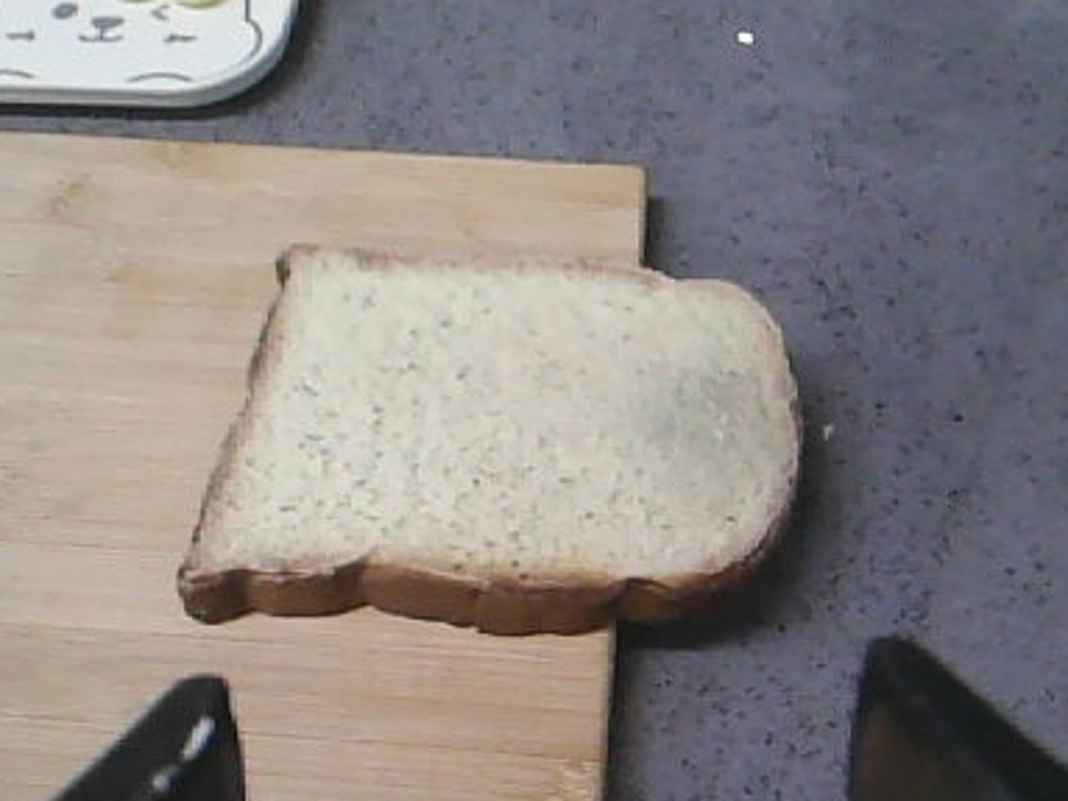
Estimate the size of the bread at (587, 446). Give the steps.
Real span ≈ 13.4 cm
Edge pixels: (229, 433), (795, 455)
Apparent span = √((795 − 229)² + (455 − 433)²) = 566 px
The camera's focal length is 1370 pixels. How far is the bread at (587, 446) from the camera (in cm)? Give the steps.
Distance = focal length × real span / apparent span = 1370 × 13.4 / 566 = 32.4 cm
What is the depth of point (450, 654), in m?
0.307
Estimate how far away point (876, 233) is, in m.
0.420
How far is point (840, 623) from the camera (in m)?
0.329
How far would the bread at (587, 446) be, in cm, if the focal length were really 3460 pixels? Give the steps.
Distance = focal length × real span / apparent span = 3460 × 13.4 / 566 = 81.9 cm
